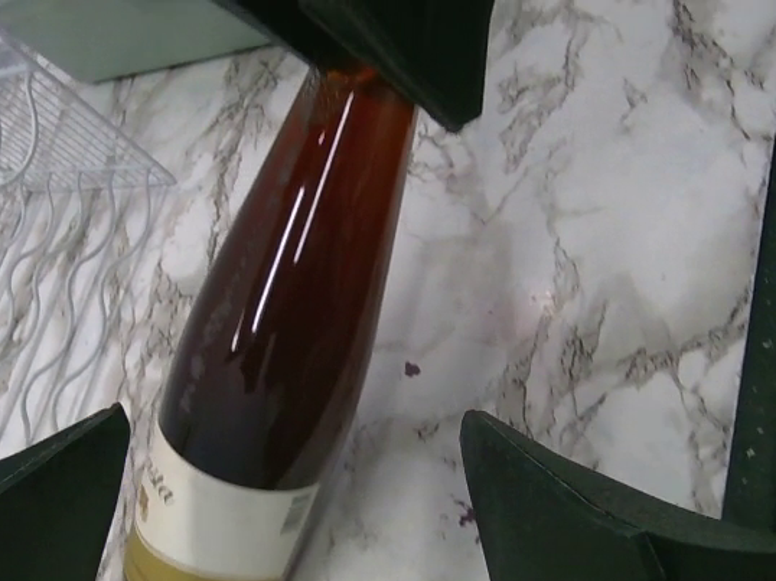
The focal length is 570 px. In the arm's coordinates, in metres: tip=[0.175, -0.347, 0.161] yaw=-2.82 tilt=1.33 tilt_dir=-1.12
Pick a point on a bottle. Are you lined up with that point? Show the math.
Bottle: at (274, 349)
Where the gripper would land if lowered vertically: (447, 506)
Error right in the image ~ -0.017 m
Error up in the image ~ 0.031 m
Image right, in the arm's axes = (cos(yaw), sin(yaw)) = (cos(-2.82), sin(-2.82)) = (-0.949, -0.316)
Image up, in the arm's axes = (-sin(yaw), cos(yaw)) = (0.316, -0.949)
Move = error right * image right + error up * image up = -0.017 * (-0.949, -0.316) + 0.031 * (0.316, -0.949) = (0.026, -0.024) m
New position = tip + move = (0.175, -0.347) + (0.026, -0.024) = (0.201, -0.371) m
Distance to move = sqrt(0.026**2 + (-0.024)**2) = 0.035 m
Lined up (within 0.02 m)? 0.035 >= 0.02, so no
